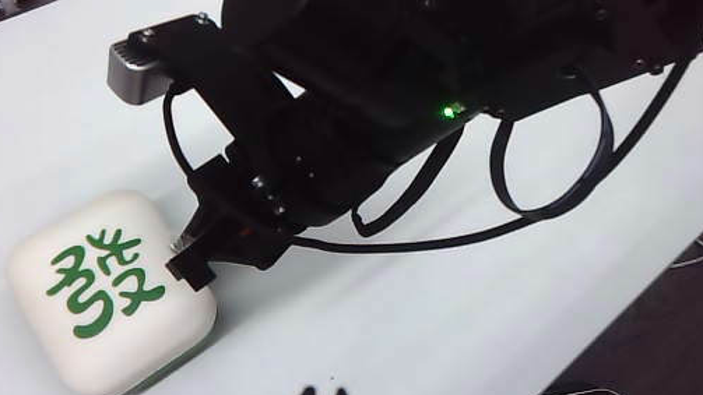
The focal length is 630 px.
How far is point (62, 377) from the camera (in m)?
0.332
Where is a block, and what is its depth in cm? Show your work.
Position in the image: (115, 291)
Endpoints: (61, 220), (161, 371)
Size in pixels = √((161 − 61)² + (371 − 220)²) = 181 px
True size ≈ 10.2 cm
Depth = focal length × true size ÷ size in pixels = 630 × 10.2 ÷ 181 = 35.5 cm
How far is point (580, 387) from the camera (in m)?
1.127
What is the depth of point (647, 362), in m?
1.165
